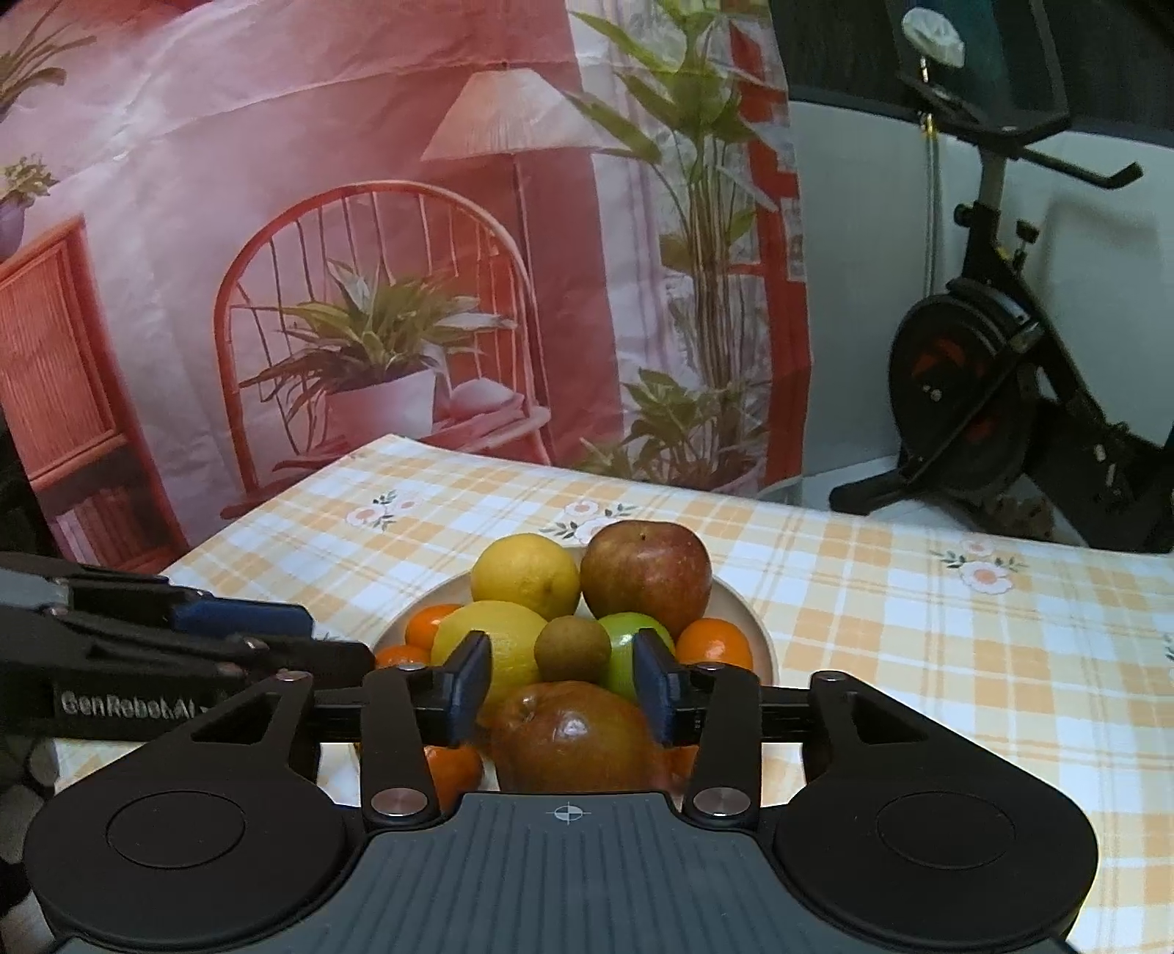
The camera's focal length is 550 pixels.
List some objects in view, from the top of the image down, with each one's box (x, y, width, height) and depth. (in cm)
- red apple: [580, 520, 132, 121]; 24.6 cm
- yellow lemon: [470, 534, 110, 86]; 26.4 cm
- round plate: [374, 546, 402, 139]; 26.5 cm
- yellow lemon: [431, 600, 115, 125]; 22.1 cm
- orange fruit: [404, 604, 56, 48]; 26.3 cm
- green apple: [598, 612, 76, 90]; 22.3 cm
- brown kiwi: [534, 616, 77, 66]; 20.2 cm
- orange fruit: [676, 618, 77, 52]; 23.0 cm
- orange fruit: [375, 644, 55, 24]; 24.3 cm
- orange fruit: [425, 743, 59, 70]; 19.0 cm

